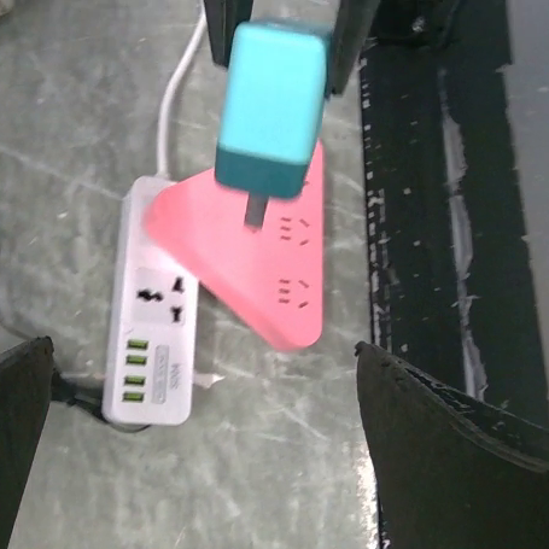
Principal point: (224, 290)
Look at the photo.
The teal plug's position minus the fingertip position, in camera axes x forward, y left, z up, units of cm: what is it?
(-1.1, -1.9, 6.5)
